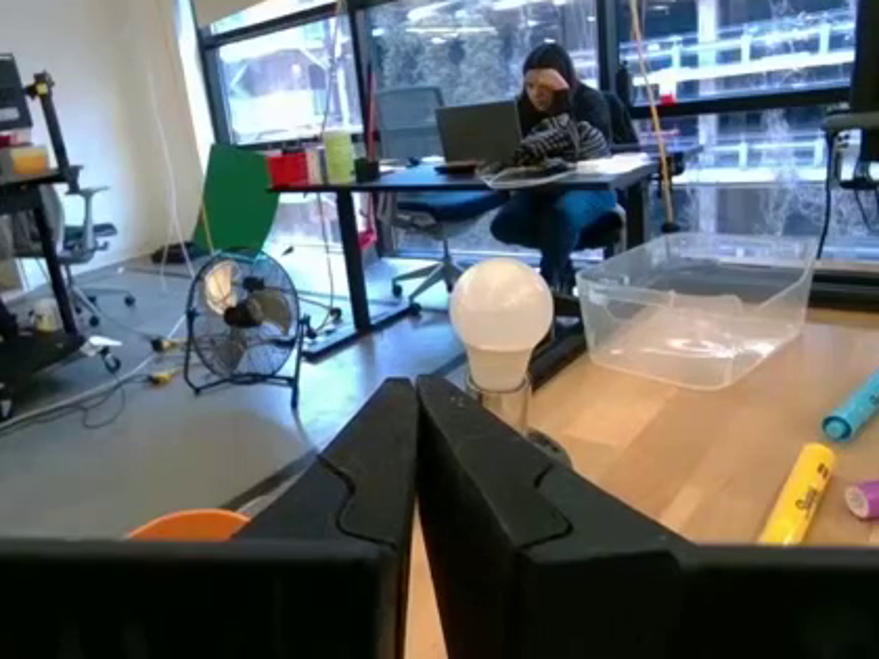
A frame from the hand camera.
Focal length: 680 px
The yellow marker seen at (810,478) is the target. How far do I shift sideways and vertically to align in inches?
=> right by 10.0, down by 7.1
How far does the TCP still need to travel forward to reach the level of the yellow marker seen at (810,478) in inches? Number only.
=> 9.2
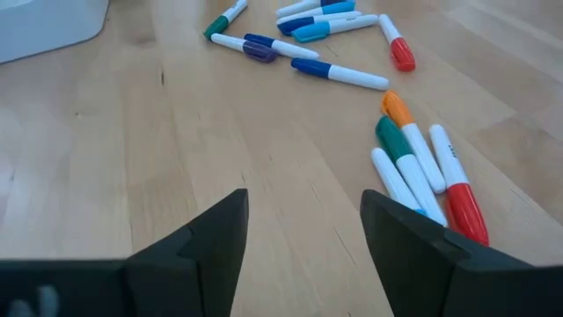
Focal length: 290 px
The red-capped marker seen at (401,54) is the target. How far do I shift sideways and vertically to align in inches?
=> right by 3.8, up by 2.1
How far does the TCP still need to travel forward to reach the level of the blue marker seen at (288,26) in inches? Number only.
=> 9.4
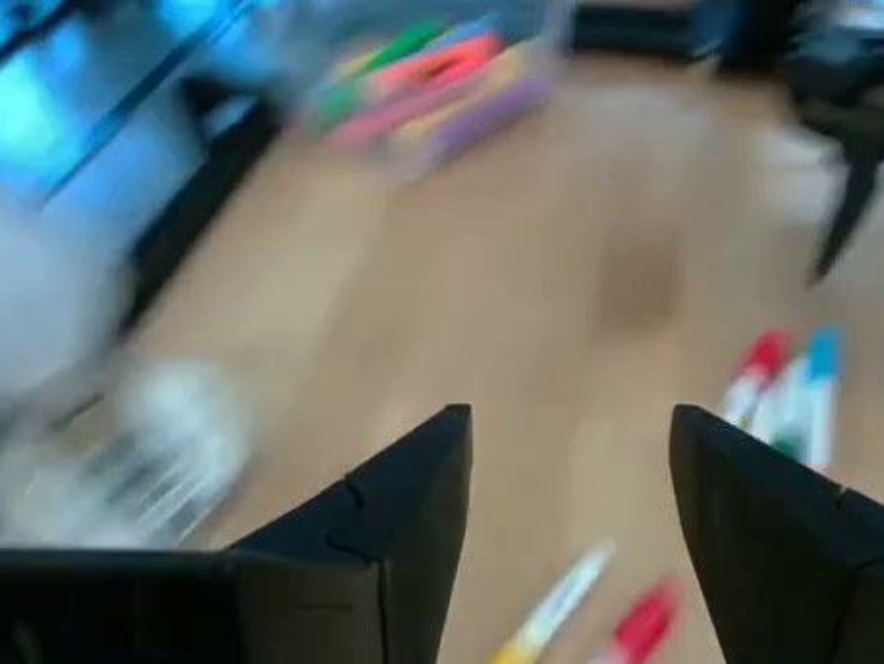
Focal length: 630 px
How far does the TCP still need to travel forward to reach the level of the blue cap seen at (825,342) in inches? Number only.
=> 8.1
